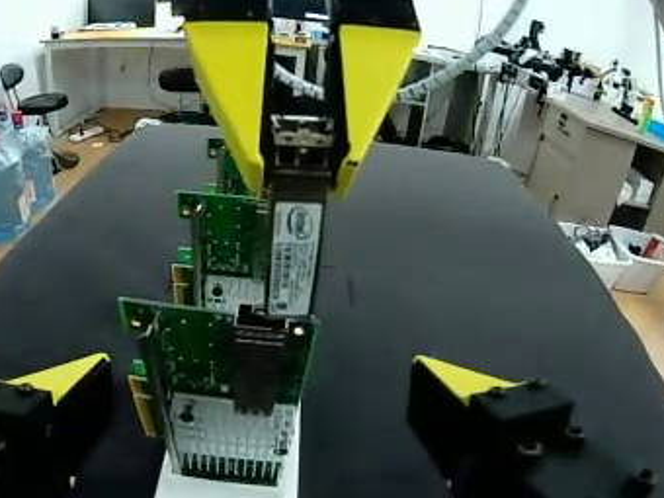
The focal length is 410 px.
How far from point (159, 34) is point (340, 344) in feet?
8.62

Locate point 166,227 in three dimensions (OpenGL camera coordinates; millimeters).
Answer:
(-177, 22, -419)

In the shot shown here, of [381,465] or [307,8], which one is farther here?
[307,8]

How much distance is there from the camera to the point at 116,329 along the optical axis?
0.29 m

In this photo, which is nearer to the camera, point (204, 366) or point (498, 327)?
point (204, 366)

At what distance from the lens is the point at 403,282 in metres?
0.41

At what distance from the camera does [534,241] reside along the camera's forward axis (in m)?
0.52

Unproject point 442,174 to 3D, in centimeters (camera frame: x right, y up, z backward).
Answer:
(18.2, 11.6, -64.6)

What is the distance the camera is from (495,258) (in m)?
0.47

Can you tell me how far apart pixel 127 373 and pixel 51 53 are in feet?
9.53

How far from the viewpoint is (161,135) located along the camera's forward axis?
0.64m

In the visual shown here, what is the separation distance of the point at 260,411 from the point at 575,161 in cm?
203.7

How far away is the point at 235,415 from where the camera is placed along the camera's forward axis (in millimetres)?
148

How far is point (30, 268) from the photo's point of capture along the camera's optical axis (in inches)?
12.48

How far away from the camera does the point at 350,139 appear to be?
0.283 ft

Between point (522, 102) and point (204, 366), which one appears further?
point (522, 102)

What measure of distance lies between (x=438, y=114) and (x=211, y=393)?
2.98 meters

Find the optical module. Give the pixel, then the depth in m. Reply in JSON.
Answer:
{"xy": [299, 147], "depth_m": 0.087}
